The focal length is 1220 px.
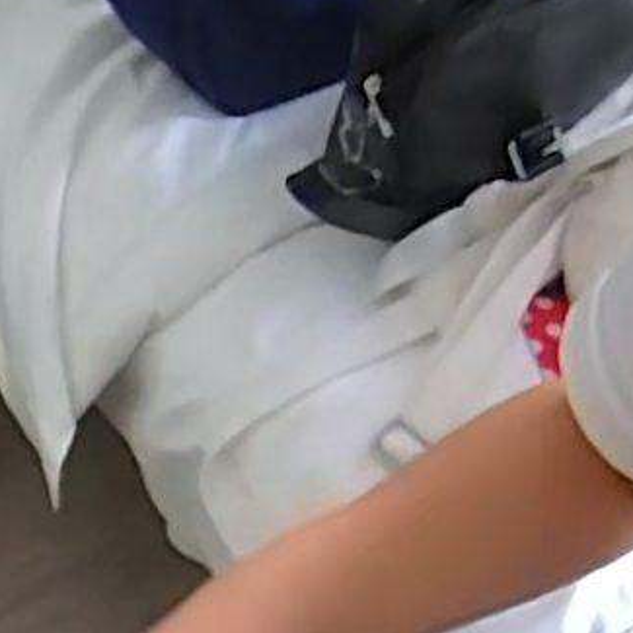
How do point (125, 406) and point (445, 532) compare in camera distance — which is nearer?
point (445, 532)

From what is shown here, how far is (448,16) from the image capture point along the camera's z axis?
617 mm

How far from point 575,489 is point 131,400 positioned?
414mm

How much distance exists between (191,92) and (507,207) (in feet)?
0.767

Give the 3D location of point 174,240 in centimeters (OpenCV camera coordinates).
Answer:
(-8.6, -4.6, 73.5)

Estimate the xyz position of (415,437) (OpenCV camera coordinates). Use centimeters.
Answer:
(5.4, 6.6, 66.4)

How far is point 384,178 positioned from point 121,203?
0.163m

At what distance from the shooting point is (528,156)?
692 mm

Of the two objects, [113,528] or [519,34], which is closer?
[519,34]

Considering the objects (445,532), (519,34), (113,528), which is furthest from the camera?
(113,528)

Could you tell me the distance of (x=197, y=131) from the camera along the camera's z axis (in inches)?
30.82

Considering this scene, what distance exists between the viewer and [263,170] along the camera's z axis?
75.1 cm

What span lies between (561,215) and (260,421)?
204mm

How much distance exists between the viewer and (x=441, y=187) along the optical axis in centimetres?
69.9

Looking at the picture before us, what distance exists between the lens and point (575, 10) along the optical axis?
613 millimetres

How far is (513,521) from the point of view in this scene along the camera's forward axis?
41.1 cm

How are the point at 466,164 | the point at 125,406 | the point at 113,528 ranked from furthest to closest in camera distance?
the point at 113,528
the point at 125,406
the point at 466,164

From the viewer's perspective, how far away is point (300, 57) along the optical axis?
0.783m

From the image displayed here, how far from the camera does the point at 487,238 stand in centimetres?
70.7

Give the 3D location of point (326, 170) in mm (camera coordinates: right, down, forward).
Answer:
(5, -77, 644)

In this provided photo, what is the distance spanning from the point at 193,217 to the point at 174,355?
8.5 cm

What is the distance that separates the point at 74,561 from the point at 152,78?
561 millimetres

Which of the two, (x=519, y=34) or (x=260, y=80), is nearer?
(x=519, y=34)
